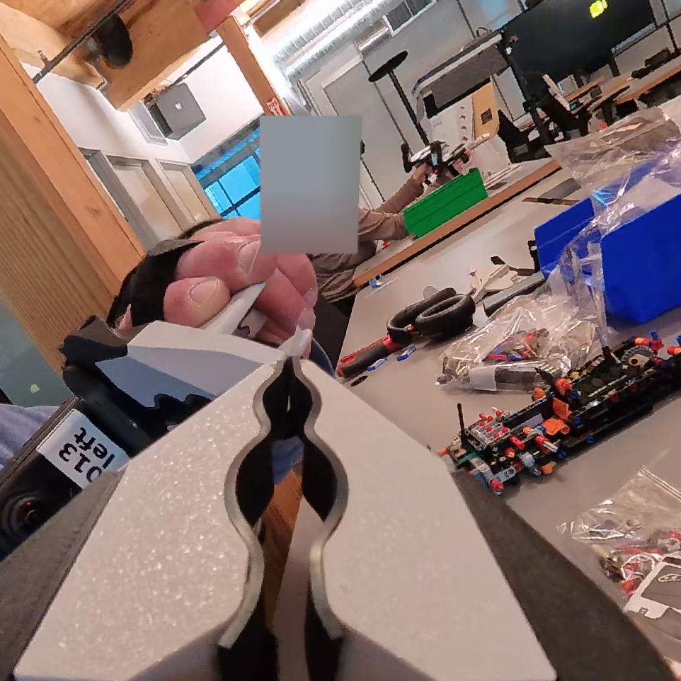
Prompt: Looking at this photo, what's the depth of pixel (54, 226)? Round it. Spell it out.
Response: seventy-nine centimetres

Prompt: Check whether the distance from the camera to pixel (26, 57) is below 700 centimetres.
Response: yes

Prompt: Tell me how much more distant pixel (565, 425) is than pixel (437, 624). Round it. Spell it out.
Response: forty centimetres

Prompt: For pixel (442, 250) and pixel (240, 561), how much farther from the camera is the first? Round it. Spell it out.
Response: one hundred seventy-six centimetres

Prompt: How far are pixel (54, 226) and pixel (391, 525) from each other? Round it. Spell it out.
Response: eighty-three centimetres

